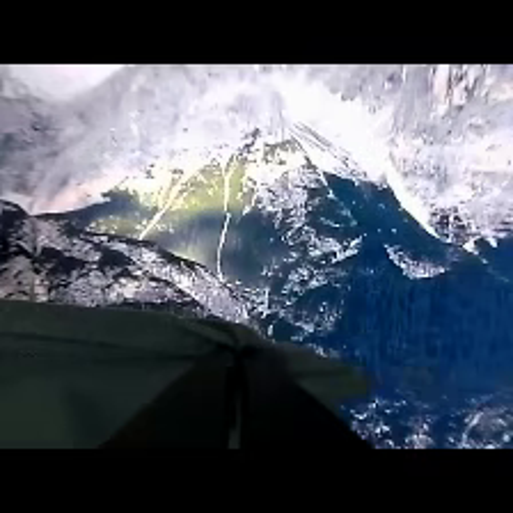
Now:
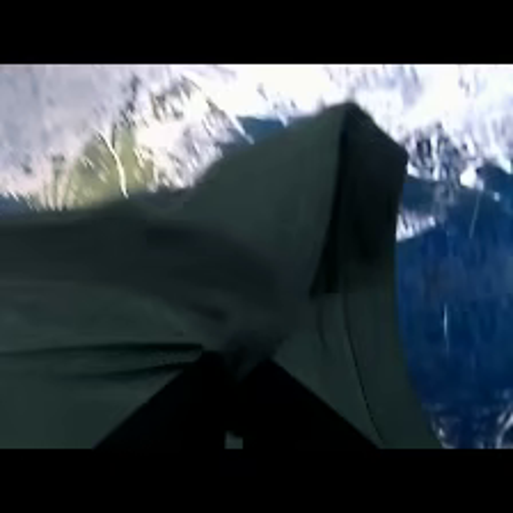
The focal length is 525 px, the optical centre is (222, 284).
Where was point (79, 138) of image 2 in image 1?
[200, 161]
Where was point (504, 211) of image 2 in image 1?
[488, 272]
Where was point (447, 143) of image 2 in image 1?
[459, 221]
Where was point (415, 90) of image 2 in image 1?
[444, 184]
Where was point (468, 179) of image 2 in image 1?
[468, 246]
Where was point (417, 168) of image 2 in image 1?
[438, 233]
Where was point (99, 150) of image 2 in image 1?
[214, 173]
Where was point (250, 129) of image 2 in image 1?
[331, 182]
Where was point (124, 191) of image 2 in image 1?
[225, 206]
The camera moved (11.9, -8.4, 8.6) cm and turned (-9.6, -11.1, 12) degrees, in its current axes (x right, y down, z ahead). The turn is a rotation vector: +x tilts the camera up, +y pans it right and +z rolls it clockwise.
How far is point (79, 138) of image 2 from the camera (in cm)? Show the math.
Same point in image 1: (200, 161)
Lens distortion: small
With the camera's turn undone = (200, 161) rotated by (9.6, 11.1, -12) degrees = (267, 60)
Shift in x = 267 - 79 = 188 px
Pixels from centre = 267 - 222 = 45 px
Depth = (focal length * move right - pixels from centre * move ahead) / shift = (525 * 11.9 - 45 * 8.6) / 188 = (6247.5 - 387) / 188 = 5860.5 / 188 = 31.2 cm
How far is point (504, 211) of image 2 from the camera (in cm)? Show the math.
Same point in image 1: (488, 272)
Lens distortion: small
With the camera's turn undone = (488, 272) rotated by (9.6, 11.1, -12) degrees = (622, 99)
Shift in x = 622 - 504 = 118 px
Pixels from centre = 622 - 222 = 400 px
Depth = (focal length * move right - pixels from centre * move ahead) / shift = (525 * 11.9 - 400 * 8.6) / 118 = (6247.5 - 3440) / 118 = 2807.5 / 118 = 23.8 cm
